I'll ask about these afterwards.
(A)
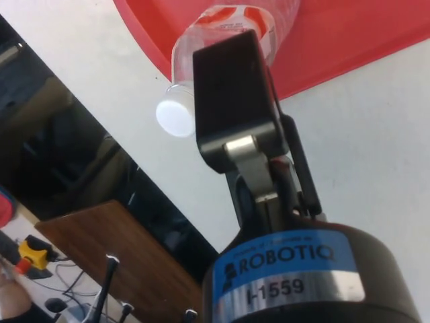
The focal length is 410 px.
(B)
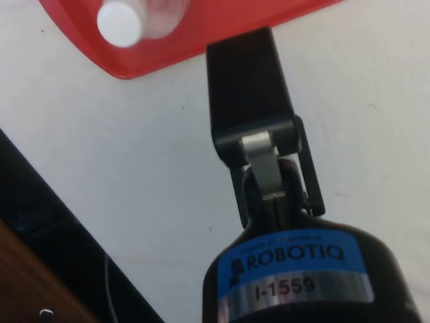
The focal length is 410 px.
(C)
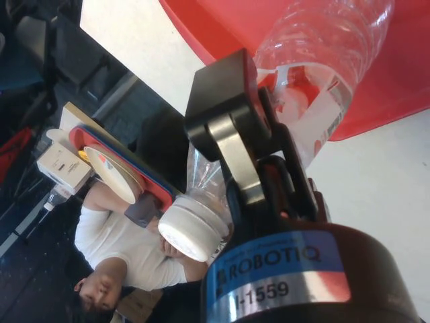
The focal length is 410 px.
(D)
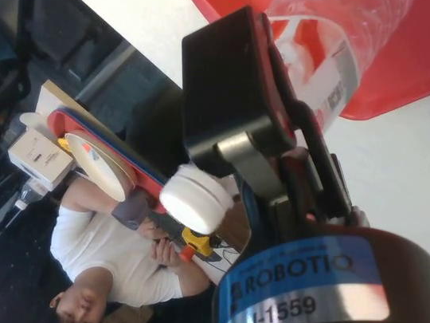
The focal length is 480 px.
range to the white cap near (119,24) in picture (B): 280 millimeters
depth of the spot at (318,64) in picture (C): 237 millimeters
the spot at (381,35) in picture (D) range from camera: 278 millimeters
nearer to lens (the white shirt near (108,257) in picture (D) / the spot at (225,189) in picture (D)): the spot at (225,189) in picture (D)
